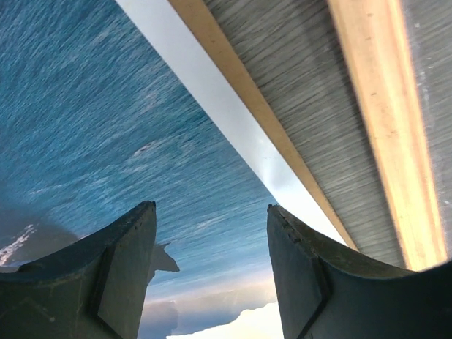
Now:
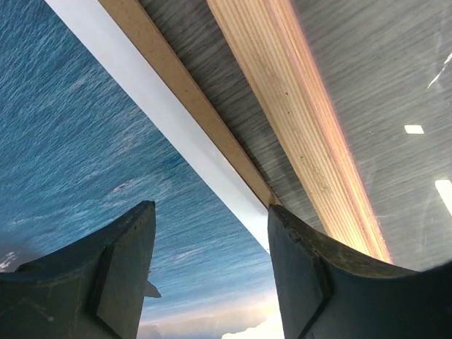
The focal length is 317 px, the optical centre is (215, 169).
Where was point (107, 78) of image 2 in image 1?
[132, 29]
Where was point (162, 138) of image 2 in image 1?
[186, 94]
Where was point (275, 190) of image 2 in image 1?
[302, 150]
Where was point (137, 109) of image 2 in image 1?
[161, 62]
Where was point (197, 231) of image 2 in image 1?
[219, 196]
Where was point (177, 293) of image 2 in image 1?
[196, 267]
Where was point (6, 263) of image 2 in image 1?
[25, 237]
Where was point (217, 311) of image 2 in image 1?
[236, 285]
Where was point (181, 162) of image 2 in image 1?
[205, 120]
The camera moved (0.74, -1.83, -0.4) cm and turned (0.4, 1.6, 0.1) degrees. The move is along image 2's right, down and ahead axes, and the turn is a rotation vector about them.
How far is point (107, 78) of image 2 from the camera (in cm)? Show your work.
Match in image 1: (132, 29)
Lens distortion: small
Without the rotation = (132, 29) rotated by (-0.4, -1.6, -0.1) degrees = (122, 31)
Shift in y = 31 - 78 = -47 px
Pixels from centre = 31 - 169 = -138 px
Depth = (focal length × move down - pixels from centre × move ahead) / shift = (317 × (-1.83) - (-138) × (-0.4)) / (-47) = (-580.11 - 55.2) / (-47) = -635.31 / (-47) = 13.5 cm
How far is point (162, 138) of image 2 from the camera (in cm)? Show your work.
Match in image 1: (186, 94)
Lens distortion: small
Without the rotation = (186, 94) rotated by (-0.4, -1.6, -0.1) degrees = (177, 96)
Shift in y = 96 - 138 = -42 px
Pixels from centre = 96 - 169 = -73 px
Depth = (focal length × move down - pixels from centre × move ahead) / shift = (317 × (-1.83) - (-73) × (-0.4)) / (-42) = (-580.11 - 29.2) / (-42) = -609.31 / (-42) = 14.5 cm
